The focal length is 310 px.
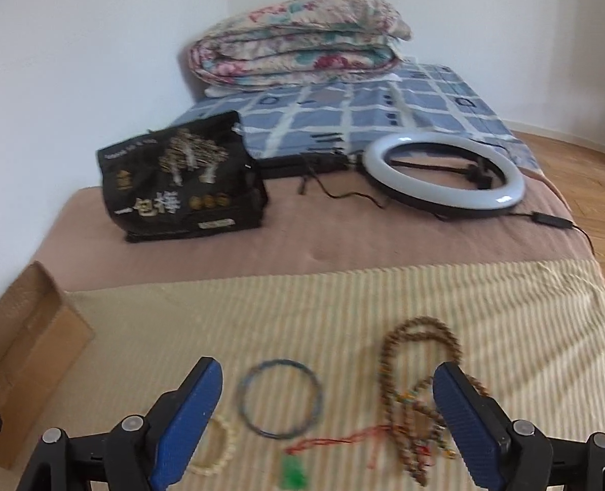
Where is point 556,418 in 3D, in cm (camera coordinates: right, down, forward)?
(21.4, 14.1, 16.6)

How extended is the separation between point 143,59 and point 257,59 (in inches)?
15.18

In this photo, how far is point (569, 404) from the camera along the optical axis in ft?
0.554

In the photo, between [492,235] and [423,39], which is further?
[423,39]

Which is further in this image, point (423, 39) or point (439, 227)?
point (423, 39)

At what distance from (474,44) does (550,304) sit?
141.5cm

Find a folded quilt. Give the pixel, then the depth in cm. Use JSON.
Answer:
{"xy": [296, 43], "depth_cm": 88.2}

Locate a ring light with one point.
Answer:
[443,174]

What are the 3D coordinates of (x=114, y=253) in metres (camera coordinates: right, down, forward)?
(-0.294, 0.005, 0.423)

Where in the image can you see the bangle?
(281, 399)

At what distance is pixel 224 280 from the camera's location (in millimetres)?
337

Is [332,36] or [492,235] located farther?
[332,36]

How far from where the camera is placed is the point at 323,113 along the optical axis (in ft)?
2.431

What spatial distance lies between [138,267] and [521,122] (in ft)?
5.795

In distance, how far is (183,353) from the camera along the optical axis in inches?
10.92

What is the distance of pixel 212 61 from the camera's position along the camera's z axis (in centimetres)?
93.2

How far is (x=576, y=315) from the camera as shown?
8.94 inches

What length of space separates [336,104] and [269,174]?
427mm

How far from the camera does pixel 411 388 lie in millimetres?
219

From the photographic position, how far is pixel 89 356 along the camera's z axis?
0.287 metres
